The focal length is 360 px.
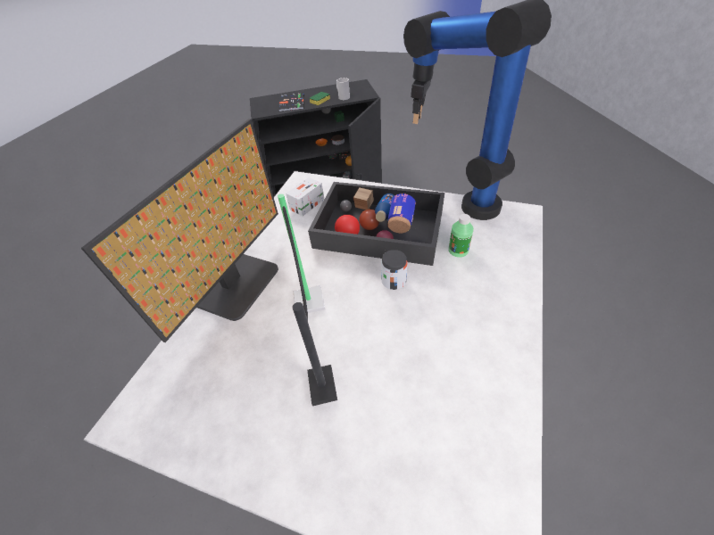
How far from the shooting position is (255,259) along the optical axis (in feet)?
3.66

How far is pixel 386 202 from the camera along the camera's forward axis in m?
1.12

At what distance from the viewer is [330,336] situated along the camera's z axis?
925 mm

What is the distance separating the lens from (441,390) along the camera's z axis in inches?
31.96

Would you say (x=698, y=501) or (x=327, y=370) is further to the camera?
(x=698, y=501)

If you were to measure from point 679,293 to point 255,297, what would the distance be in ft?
7.65

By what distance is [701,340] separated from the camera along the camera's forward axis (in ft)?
6.04

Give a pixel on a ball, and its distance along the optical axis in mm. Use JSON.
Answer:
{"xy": [369, 219], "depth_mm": 1136}

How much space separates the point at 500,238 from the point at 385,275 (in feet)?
1.34

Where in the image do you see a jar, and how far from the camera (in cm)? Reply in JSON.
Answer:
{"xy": [401, 213], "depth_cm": 104.5}

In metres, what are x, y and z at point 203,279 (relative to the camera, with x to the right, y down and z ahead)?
(-0.388, 0.031, 0.921)

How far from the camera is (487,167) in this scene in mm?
1049

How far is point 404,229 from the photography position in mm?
1072

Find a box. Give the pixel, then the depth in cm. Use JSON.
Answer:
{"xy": [305, 196], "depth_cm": 122.7}

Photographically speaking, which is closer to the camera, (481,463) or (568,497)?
(481,463)

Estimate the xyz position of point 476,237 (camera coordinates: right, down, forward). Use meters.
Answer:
(0.372, -0.093, 1.133)

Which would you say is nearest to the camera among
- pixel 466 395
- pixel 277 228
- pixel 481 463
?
pixel 481 463

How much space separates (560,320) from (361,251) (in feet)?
4.73

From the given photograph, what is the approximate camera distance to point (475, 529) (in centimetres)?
63.9

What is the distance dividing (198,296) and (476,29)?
3.142 ft

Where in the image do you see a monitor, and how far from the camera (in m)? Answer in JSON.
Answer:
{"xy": [194, 239], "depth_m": 0.855}
